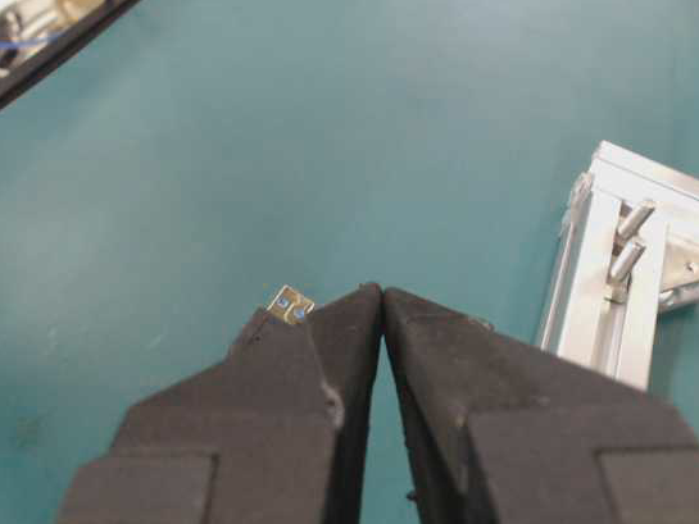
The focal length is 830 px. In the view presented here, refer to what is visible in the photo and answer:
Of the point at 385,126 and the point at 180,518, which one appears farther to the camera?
the point at 385,126

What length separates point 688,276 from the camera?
0.897 ft

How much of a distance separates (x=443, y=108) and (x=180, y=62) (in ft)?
0.347

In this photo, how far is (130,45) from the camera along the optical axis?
1.069 feet

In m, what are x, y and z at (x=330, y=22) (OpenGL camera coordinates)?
(-0.008, 0.103, -0.360)

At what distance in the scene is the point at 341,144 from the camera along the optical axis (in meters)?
0.315

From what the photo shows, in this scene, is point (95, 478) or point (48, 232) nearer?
point (95, 478)

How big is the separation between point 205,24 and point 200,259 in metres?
0.121

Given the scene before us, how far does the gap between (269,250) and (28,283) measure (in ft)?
0.247

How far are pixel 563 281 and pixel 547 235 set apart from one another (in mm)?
40

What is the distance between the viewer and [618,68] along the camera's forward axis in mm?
384

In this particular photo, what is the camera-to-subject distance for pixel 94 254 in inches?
10.36

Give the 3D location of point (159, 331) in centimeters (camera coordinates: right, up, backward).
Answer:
(-5.7, -2.1, -25.1)

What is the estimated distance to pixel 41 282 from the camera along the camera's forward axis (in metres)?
0.253

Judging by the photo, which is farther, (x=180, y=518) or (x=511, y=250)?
(x=511, y=250)

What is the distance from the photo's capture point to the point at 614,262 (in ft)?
0.876

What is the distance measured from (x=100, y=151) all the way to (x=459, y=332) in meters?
0.212

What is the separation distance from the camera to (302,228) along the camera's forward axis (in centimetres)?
28.6

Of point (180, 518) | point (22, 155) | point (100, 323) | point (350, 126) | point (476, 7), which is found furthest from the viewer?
point (476, 7)

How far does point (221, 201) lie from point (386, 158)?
0.222 ft

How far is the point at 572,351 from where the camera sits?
242 millimetres

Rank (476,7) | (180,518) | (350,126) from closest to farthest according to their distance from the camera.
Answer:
(180,518), (350,126), (476,7)

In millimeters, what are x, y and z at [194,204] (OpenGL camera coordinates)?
(-52, 20, -283)
